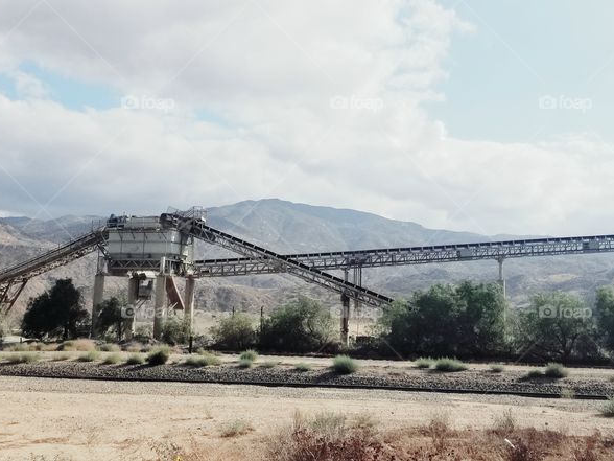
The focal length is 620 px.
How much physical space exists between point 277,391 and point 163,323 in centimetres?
2089

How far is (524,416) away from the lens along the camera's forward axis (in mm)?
19087

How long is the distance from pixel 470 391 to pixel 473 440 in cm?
1075

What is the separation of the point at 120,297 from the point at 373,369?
28.0 m

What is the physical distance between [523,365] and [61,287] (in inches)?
1359

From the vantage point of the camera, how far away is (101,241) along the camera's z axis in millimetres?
48522

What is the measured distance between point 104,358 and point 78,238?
59.6ft

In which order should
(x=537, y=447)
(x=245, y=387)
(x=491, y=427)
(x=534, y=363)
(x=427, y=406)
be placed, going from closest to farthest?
(x=537, y=447)
(x=491, y=427)
(x=427, y=406)
(x=245, y=387)
(x=534, y=363)

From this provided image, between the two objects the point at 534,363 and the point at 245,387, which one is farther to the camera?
the point at 534,363

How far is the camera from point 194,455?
12613 millimetres

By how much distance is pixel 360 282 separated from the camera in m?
50.5

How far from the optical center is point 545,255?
4702 cm

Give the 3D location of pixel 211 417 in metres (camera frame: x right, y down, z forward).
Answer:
(-2.88, 5.66, 18.97)

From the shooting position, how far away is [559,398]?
75.4ft

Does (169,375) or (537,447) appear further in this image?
(169,375)

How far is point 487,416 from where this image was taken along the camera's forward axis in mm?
19159

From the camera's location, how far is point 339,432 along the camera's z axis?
14.1 metres

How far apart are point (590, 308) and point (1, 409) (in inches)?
1275

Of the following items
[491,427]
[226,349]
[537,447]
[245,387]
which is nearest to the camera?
[537,447]

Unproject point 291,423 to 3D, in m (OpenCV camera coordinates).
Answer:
(-0.39, 5.13, 16.54)

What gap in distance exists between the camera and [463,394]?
24356 millimetres

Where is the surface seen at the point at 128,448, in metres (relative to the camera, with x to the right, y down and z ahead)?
(-4.08, 5.02, 14.48)

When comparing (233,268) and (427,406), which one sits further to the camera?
(233,268)
